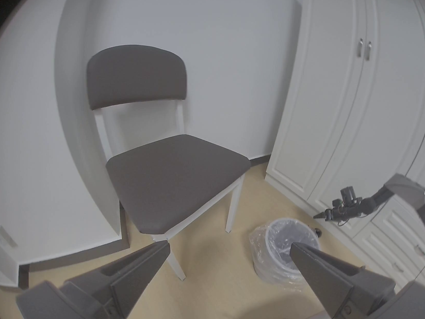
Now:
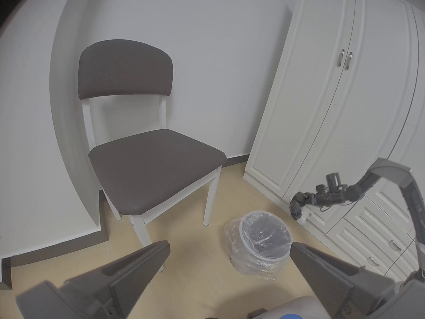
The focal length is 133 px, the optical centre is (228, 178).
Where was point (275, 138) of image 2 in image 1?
[298, 138]
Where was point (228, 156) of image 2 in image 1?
[250, 159]
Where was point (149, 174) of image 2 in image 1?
[169, 187]
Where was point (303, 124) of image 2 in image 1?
[327, 122]
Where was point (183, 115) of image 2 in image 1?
[201, 119]
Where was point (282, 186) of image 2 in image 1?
[307, 189]
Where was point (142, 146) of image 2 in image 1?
[160, 155]
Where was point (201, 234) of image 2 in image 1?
[224, 241]
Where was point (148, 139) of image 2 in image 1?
[166, 147]
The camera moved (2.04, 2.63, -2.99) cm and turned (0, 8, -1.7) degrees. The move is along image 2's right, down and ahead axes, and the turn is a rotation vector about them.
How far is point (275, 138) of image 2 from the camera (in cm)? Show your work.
Match in image 1: (298, 138)
Lens distortion: too large to triangulate
Depth ~ 86.7 cm
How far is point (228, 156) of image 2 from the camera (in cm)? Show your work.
Match in image 1: (250, 159)
Lens distortion: small
Without the rotation = (250, 159) rotated by (0, -8, 1.7) degrees = (232, 160)
Disparity in x = 232 - 228 = 4 px, too small to triangulate
Depth ~ 125.8 cm
